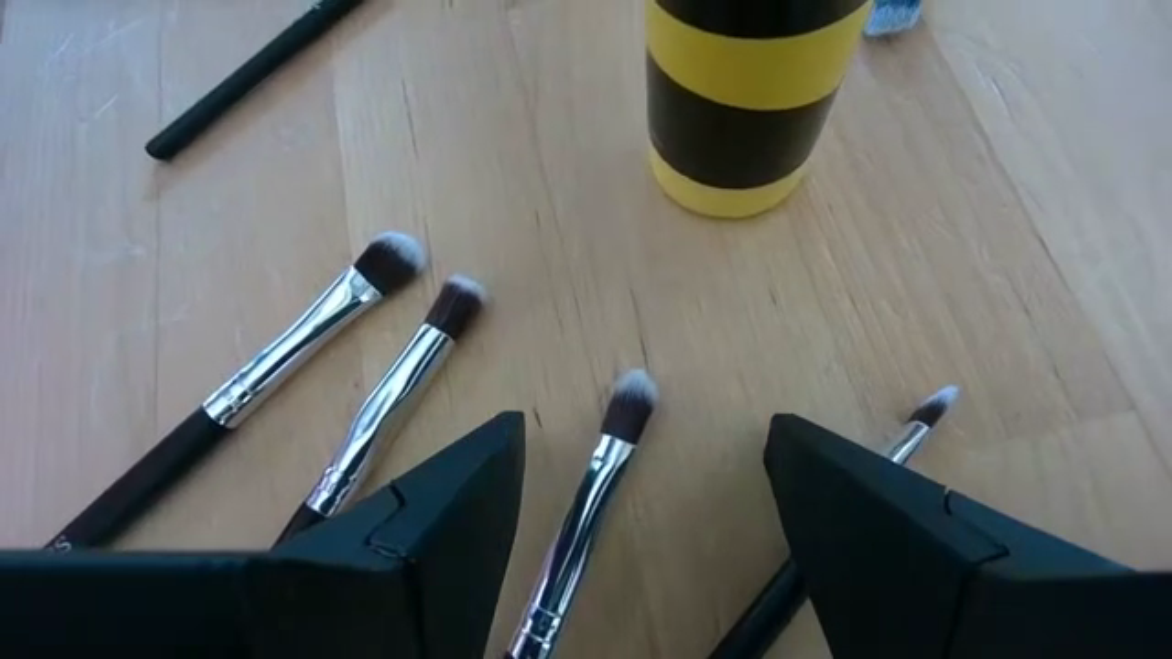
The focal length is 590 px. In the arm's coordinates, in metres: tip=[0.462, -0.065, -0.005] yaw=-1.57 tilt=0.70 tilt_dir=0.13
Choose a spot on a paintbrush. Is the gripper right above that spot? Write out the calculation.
Paintbrush: at (583, 513)
Going straight down, the gripper lands at: (646, 439)
Offset right in the image ≈ -0.012 m
Offset up in the image ≈ -0.014 m
Image right, in the arm's axes = (cos(yaw), sin(yaw)) = (cos(-1.57), sin(-1.57)) = (0.001, -1.000)
Image up, in the arm's axes = (-sin(yaw), cos(yaw)) = (1.000, 0.001)
Move = offset right · image right + offset up · image up = -0.012 · (0.001, -1.000) + (-0.014) · (1.000, 0.001) = (-0.014, 0.012) m
New position = tip + move = (0.462, -0.065) + (-0.014, 0.012) = (0.448, -0.053) m
Length of the move = √((-0.014)² + 0.012²) = 0.018 m
Lined up (within 0.02 m)? 0.018 < 0.02, so yes
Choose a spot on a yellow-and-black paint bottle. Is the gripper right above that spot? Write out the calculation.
Yellow-and-black paint bottle: at (751, 99)
Going straight down, the gripper lands at: (646, 439)
Offset right in the image ≈ 0.018 m
Offset up in the image ≈ 0.044 m
Image right, in the arm's axes = (cos(yaw), sin(yaw)) = (cos(-1.57), sin(-1.57)) = (0.001, -1.000)
Image up, in the arm's axes = (-sin(yaw), cos(yaw)) = (1.000, 0.001)
Move = offset right · image right + offset up · image up = 0.018 · (0.001, -1.000) + 0.044 · (1.000, 0.001) = (0.044, -0.018) m
New position = tip + move = (0.462, -0.065) + (0.044, -0.018) = (0.506, -0.083) m
Length of the move = √(0.044² + (-0.018)²) = 0.048 m
Lined up (within 0.02 m)? 0.048 ≥ 0.02, so no
